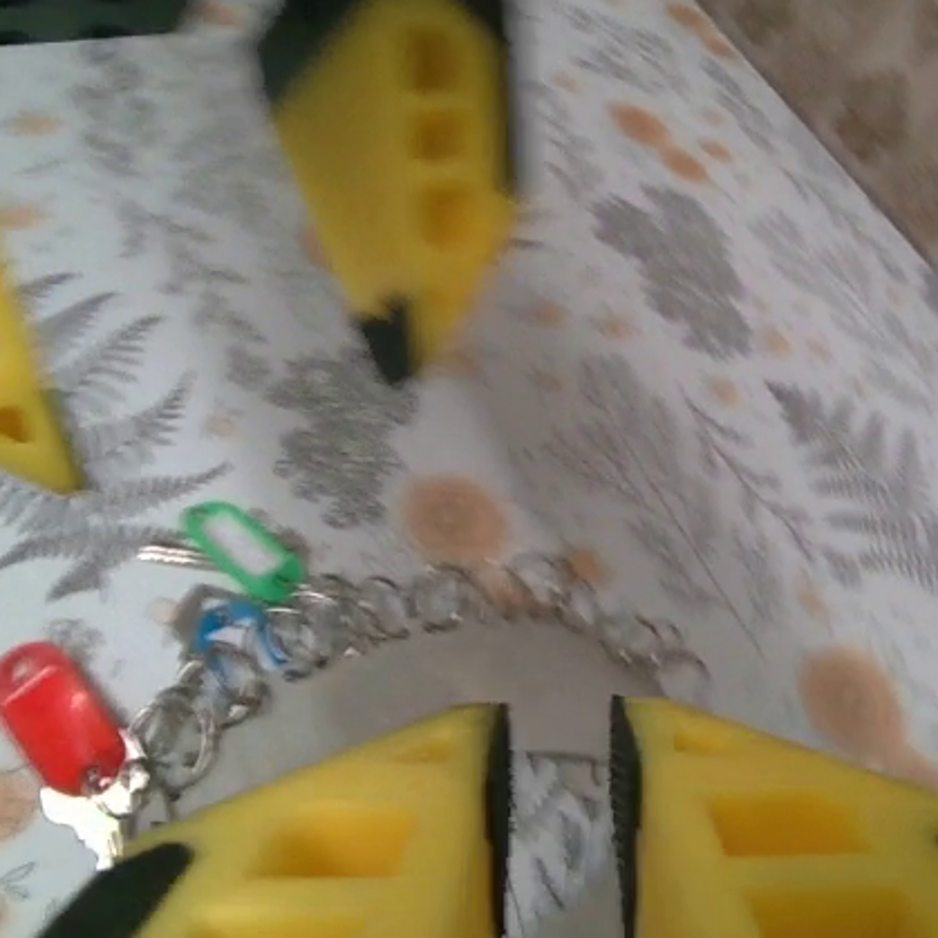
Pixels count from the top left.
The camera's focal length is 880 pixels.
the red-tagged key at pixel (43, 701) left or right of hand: Left
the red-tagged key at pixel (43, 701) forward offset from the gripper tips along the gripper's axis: 12 centimetres
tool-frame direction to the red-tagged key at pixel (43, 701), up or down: Down
